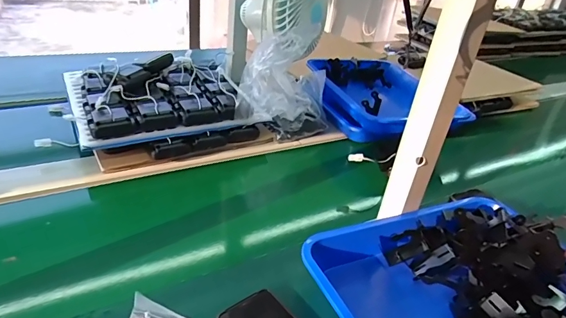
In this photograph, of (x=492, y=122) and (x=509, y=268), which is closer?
(x=509, y=268)

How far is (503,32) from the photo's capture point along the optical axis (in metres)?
1.637

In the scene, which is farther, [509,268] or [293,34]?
[293,34]

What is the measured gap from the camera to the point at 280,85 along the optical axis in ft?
2.484

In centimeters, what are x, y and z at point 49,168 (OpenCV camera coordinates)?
(-42.0, 1.8, 70.5)

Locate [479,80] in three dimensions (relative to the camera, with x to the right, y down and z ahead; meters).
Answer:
(0.657, -0.263, 1.311)

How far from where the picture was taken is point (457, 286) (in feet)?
1.615

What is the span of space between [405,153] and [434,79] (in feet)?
0.363

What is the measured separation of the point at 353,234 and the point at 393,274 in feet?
0.254

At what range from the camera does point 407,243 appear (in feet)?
1.871

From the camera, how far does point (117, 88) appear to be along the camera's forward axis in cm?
73.1

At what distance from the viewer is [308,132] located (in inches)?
33.37

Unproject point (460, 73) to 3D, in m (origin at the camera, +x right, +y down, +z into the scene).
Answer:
(0.219, -0.106, 0.484)

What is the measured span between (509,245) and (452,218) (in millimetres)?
81

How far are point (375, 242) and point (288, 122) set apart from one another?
35.4 cm

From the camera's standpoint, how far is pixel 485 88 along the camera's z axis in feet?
4.288

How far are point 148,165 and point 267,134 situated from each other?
248 mm

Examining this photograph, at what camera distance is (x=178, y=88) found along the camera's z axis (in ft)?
2.559

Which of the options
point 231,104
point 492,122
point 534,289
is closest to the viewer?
point 534,289

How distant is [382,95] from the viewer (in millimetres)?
1043

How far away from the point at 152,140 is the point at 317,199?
1.354 feet

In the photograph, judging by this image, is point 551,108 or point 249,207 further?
point 551,108

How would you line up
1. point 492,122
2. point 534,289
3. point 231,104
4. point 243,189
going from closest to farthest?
point 534,289 → point 231,104 → point 243,189 → point 492,122
